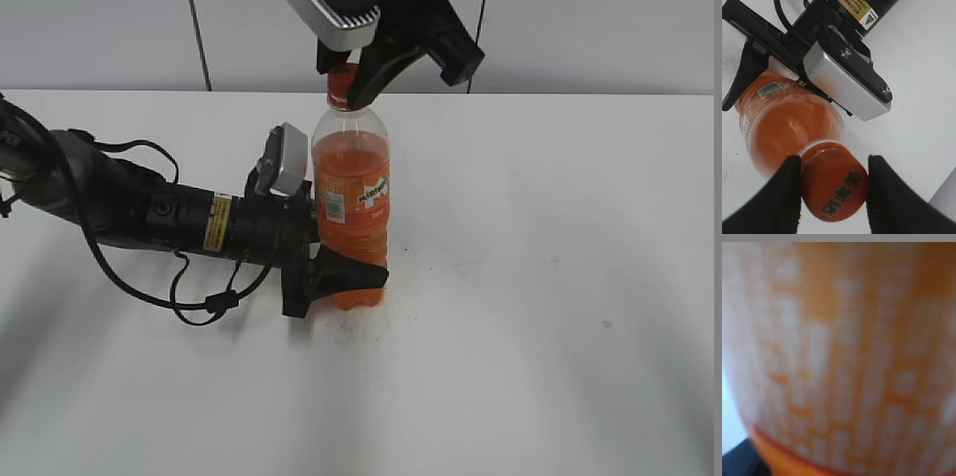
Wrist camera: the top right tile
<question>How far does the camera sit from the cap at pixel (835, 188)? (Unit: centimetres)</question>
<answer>approximately 10.6 cm</answer>
